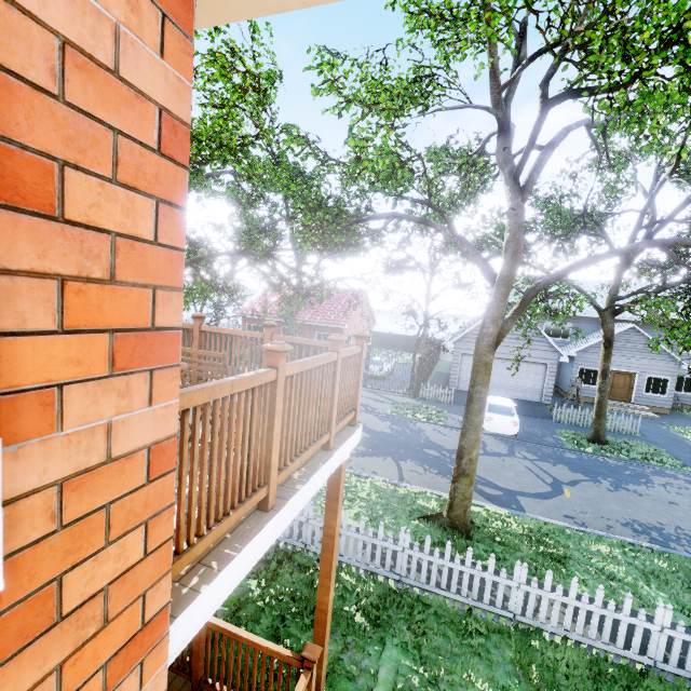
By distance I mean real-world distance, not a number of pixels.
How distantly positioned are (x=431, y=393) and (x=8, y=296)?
21.9 meters

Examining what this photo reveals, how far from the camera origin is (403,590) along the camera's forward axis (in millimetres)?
6625

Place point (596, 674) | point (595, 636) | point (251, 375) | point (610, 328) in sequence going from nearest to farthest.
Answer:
point (251, 375) < point (596, 674) < point (595, 636) < point (610, 328)

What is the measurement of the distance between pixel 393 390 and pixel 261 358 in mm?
19502

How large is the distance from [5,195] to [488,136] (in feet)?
48.7

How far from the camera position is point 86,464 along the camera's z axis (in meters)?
0.91

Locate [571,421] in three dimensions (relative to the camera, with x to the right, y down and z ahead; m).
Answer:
(12.71, 4.28, 19.41)

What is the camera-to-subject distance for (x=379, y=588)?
21.1 feet

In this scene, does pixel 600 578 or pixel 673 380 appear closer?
pixel 600 578

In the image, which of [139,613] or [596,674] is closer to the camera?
[139,613]

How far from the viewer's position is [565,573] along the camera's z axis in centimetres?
739

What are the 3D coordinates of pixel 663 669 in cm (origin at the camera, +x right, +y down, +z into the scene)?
(508, 518, 552)

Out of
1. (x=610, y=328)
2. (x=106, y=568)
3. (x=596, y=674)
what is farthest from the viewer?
(x=610, y=328)

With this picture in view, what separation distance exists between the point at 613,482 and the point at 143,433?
16.2 metres

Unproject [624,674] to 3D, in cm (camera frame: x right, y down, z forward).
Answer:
(427, 503, 529)

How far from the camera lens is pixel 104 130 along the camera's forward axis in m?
0.84

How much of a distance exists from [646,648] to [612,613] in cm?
126

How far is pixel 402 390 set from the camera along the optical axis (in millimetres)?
23391

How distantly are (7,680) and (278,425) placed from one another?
1491 millimetres

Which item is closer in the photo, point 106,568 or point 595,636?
point 106,568

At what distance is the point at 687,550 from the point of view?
29.4 ft

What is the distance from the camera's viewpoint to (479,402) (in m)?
8.18

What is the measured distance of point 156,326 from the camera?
41.6 inches
